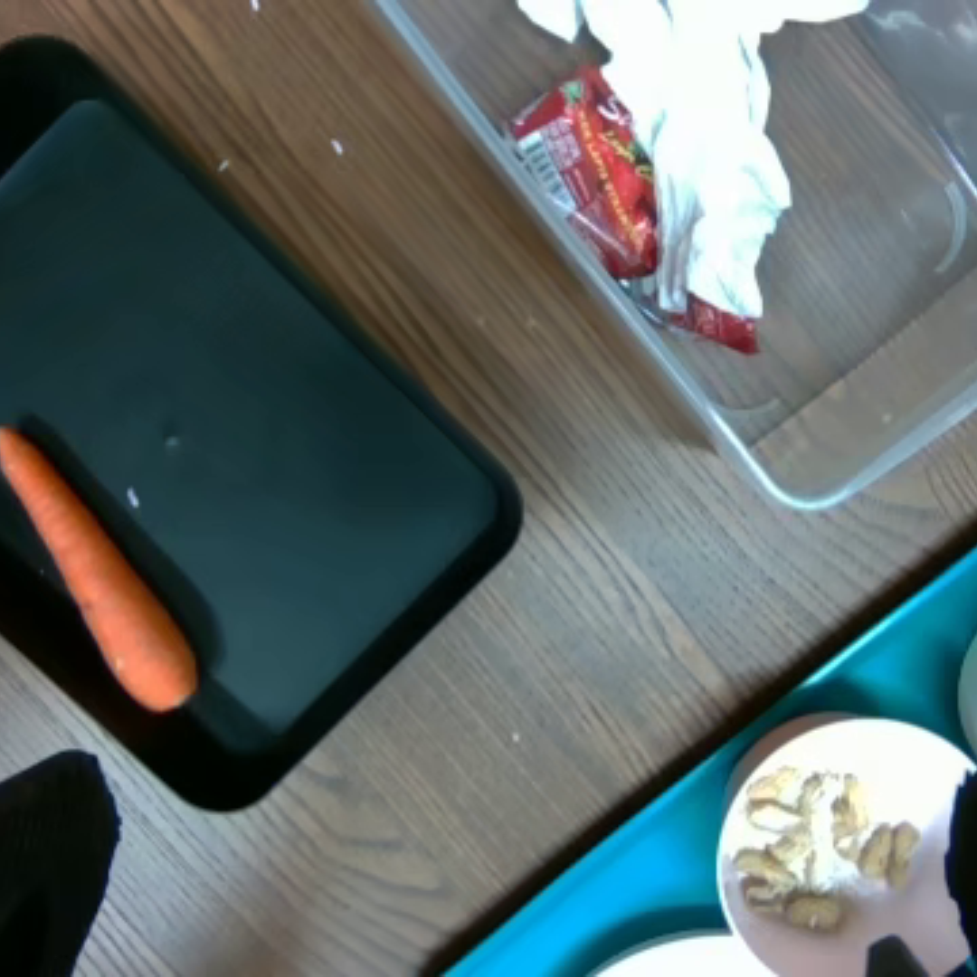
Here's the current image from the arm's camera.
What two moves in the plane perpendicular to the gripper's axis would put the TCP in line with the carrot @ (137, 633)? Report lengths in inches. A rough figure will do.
6 left and 6 down
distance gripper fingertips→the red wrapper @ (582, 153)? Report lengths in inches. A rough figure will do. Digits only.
12
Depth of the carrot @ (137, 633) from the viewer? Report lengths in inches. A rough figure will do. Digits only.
14
